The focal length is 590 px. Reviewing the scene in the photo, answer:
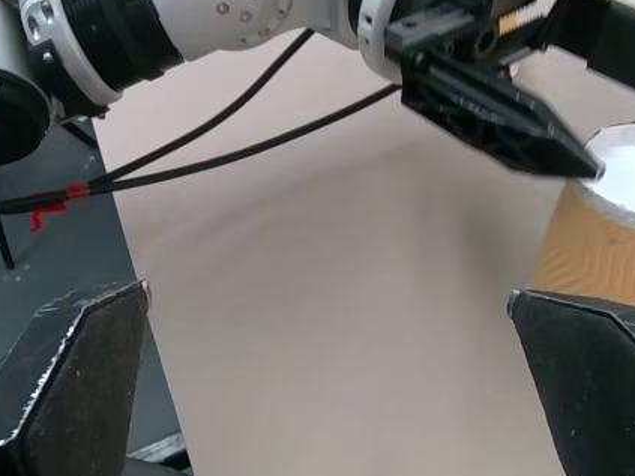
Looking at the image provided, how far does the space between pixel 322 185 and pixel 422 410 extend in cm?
16.0

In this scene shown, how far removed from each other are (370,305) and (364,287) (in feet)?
0.04

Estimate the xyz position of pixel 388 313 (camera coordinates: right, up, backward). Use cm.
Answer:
(3.3, -3.5, -28.0)

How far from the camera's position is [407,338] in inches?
10.52

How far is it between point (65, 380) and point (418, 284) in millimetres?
239

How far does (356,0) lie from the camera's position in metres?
0.26

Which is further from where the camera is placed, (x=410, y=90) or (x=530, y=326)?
(x=410, y=90)

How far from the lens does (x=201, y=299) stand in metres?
0.30

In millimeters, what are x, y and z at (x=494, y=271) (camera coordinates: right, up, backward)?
(84, -16, -287)

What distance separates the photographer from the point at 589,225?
20.6 cm

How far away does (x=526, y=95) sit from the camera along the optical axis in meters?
0.21

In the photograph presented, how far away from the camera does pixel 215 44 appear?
11.20 inches

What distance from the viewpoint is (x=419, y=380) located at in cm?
25.1

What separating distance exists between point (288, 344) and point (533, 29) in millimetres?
178

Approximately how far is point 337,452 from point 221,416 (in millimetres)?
54

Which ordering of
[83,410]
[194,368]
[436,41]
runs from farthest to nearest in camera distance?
[194,368], [436,41], [83,410]

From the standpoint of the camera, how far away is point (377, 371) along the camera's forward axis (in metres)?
0.26

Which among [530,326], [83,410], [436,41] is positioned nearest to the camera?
[83,410]

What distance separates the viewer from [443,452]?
0.23 m

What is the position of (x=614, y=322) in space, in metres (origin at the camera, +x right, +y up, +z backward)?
(0.038, -0.011, -0.077)

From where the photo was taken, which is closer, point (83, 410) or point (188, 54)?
point (83, 410)

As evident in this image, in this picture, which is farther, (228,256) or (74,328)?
(228,256)
